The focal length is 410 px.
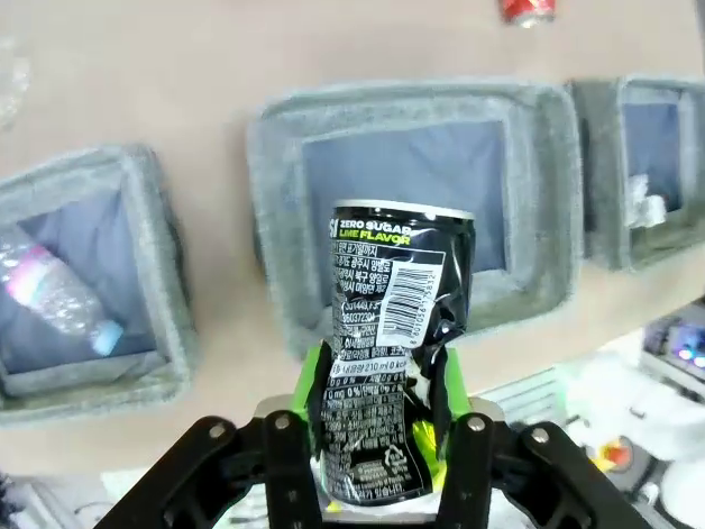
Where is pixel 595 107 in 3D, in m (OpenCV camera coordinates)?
(0.257, -0.168, 0.356)

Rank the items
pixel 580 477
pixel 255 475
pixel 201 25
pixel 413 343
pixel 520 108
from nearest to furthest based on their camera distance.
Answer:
pixel 580 477
pixel 255 475
pixel 413 343
pixel 201 25
pixel 520 108

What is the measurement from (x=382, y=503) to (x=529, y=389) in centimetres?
65.0

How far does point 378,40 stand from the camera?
34.8 centimetres

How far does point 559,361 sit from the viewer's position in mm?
483

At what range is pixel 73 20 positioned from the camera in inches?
10.91

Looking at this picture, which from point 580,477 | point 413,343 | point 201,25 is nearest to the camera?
point 580,477

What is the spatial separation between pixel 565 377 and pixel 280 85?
0.685m

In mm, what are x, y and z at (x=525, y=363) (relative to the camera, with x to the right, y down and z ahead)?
(218, 124, 471)

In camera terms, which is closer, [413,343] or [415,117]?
[413,343]

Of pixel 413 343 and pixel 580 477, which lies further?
pixel 413 343

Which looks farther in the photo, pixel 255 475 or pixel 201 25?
pixel 201 25

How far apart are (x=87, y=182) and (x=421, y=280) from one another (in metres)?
0.333

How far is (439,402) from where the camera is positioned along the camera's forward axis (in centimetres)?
12.2

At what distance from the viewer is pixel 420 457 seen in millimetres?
129

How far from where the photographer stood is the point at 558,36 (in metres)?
0.381

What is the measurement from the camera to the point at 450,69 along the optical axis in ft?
1.209

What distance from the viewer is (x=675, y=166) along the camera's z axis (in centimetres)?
45.5

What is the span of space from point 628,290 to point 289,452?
56.8 cm

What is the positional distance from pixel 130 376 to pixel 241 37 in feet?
1.114

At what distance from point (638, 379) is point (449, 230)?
0.708 meters

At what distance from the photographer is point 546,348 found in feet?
1.553

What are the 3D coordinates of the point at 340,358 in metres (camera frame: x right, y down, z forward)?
(-0.004, 0.030, 0.129)
